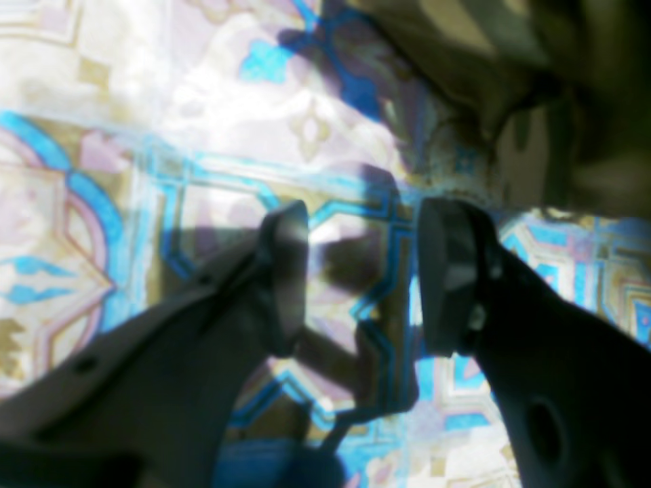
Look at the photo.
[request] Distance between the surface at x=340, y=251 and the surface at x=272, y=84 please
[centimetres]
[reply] 5.9 cm
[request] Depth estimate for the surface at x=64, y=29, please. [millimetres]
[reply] 111 mm
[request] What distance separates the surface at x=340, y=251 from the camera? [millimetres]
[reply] 128 mm
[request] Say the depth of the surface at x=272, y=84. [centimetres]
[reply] 12.3 cm
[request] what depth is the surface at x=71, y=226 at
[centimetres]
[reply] 11.2 cm
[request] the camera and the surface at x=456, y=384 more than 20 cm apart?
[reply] no
